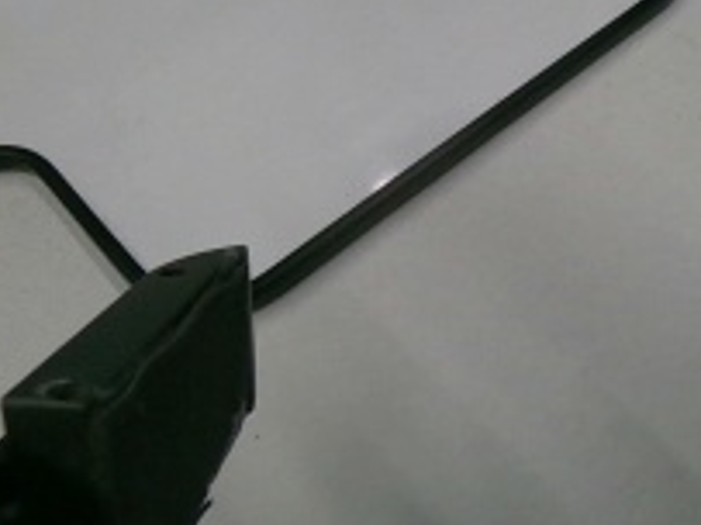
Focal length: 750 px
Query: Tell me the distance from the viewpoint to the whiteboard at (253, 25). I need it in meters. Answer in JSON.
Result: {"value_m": 0.202}
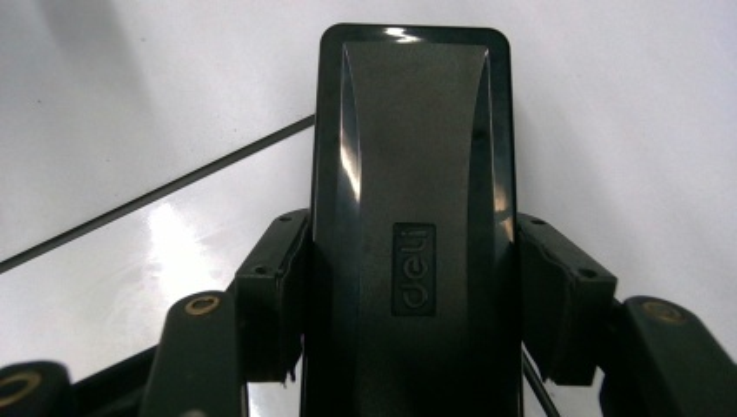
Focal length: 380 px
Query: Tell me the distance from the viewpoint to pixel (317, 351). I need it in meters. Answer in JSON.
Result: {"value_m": 0.074}
